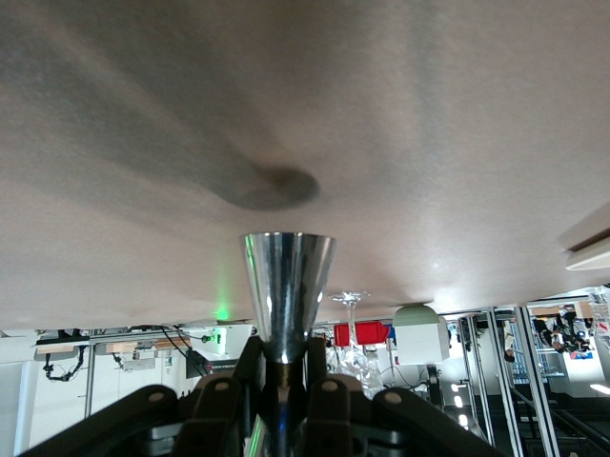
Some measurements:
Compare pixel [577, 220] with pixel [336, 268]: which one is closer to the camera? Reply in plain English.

Between pixel [577, 220] and pixel [336, 268], the one more in the foreground is pixel [577, 220].

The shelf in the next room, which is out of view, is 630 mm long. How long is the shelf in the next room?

630 mm

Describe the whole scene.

The view is upside down, with a plain pale table surface across the top and black gripper fingers around a shiny metal cup near the middle. Behind it are a clear stemmed glass, a red object and a whitish object with a rounded greenish part. Metal posts, cables and other equipment fill the room in the background.

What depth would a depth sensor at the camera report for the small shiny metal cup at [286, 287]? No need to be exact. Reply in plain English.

The small shiny metal cup at [286, 287] appears at a camera distance of 0.13 m.

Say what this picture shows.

An upside-down view shows a black gripper at a shiny metal jigger, with a pale tabletop filling the upper part of the picture.

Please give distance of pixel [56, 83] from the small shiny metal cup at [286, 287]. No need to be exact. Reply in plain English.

Measured in 3D, the distance from pixel [56, 83] to the small shiny metal cup at [286, 287] is 0.09 m.

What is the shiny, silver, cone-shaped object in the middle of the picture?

It looks like a metal jigger, a small cup used for measuring drinks.

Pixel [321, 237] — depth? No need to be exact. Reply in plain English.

From the look of it, pixel [321, 237] is 0.13 m from the camera.

